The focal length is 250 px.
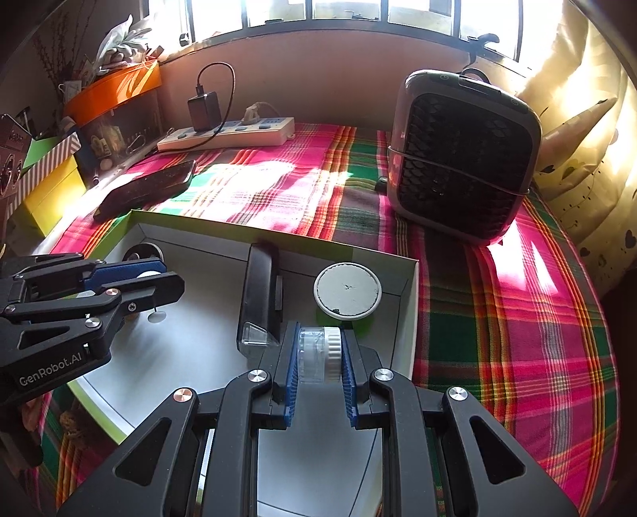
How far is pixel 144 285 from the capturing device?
108 mm

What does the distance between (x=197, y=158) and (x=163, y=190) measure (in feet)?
0.365

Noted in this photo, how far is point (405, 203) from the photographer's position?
185 mm

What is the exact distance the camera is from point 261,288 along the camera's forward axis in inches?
5.08

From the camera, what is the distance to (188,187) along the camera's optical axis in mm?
257

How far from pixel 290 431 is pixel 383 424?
60 mm

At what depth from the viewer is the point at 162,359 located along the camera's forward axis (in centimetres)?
12.6

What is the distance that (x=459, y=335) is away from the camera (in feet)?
0.442

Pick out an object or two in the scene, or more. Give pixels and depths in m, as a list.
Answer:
- charger (204, 112): 0.315 m
- white round lid (347, 295): 0.118 m
- grey fan heater (464, 159): 0.136 m
- black rectangular bar (261, 294): 0.126 m
- black phone (147, 189): 0.248 m
- white cap (332, 354): 0.102 m

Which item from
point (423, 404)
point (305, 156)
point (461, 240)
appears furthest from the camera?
point (305, 156)

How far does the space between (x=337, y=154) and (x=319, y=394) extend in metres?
0.284

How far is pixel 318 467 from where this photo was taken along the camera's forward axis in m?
0.090

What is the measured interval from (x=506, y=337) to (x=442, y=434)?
0.117 meters

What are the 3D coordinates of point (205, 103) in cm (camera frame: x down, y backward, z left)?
(-26.5, -30.2, 18.0)

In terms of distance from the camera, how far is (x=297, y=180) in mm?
253

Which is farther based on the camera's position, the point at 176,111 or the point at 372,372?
the point at 176,111

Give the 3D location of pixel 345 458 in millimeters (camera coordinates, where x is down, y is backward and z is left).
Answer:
(94, -93, -14)

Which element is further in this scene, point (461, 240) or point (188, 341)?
point (461, 240)
